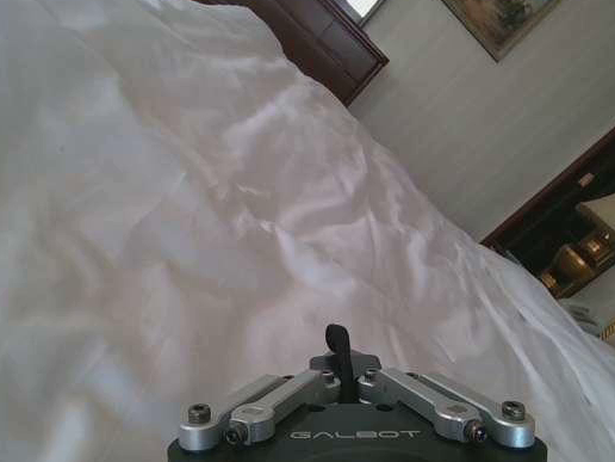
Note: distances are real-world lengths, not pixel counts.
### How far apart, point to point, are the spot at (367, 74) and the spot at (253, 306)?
Looks like 2.803 m.

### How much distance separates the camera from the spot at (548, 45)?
I'd say 3.221 m.

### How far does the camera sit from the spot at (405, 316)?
Roughly 0.476 m from the viewpoint.

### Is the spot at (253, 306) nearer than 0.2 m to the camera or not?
nope

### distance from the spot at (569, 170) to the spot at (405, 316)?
Best guess: 3.499 m.

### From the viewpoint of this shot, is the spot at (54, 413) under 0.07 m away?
nope

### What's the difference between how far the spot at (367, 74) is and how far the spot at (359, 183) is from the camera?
That's about 2.128 m.

